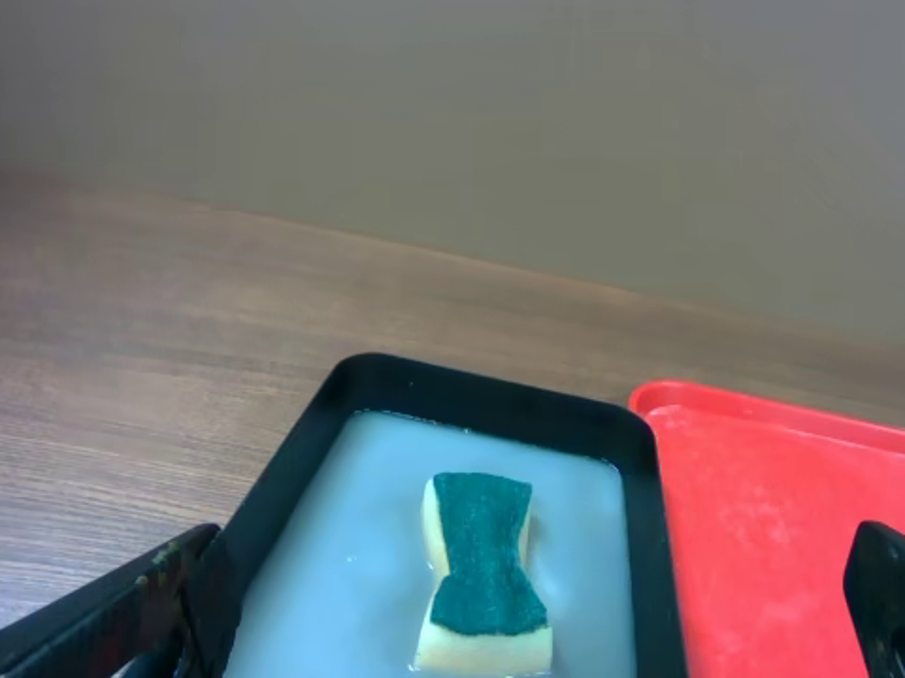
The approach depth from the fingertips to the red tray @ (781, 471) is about 260 millimeters.
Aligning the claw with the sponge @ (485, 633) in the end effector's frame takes 21 millimeters left and 132 millimeters down.
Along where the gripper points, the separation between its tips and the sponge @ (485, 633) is 90 millimeters.
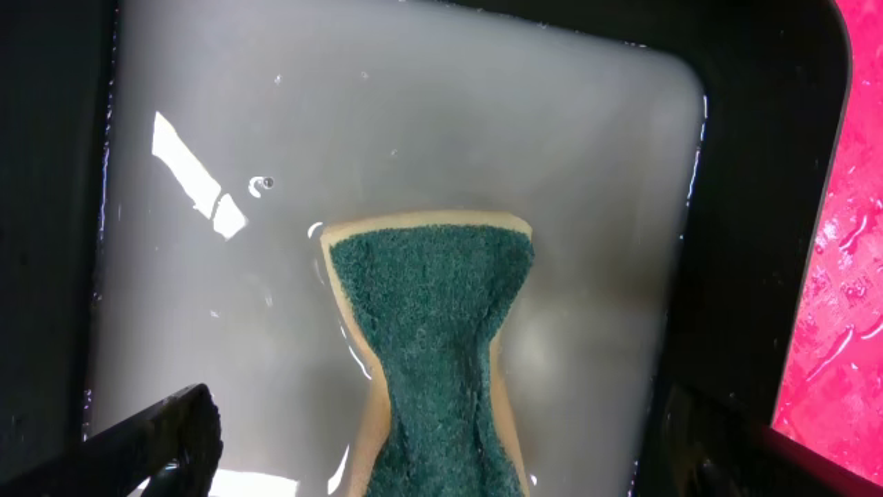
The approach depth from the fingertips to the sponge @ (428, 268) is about 23 millimeters.
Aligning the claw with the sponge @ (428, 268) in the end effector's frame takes 2 millimeters left and 21 millimeters up.
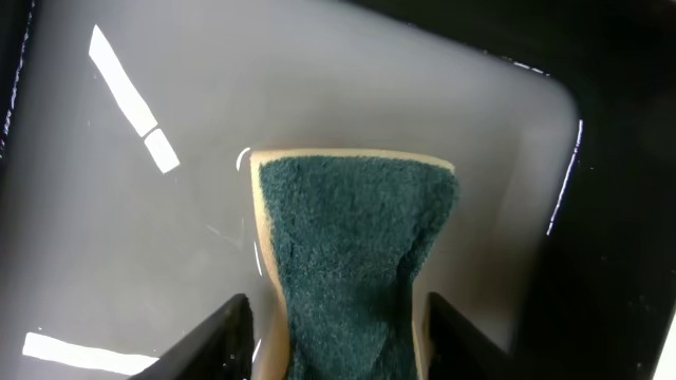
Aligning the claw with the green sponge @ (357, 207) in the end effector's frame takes 5 millimeters right and 33 millimeters up.
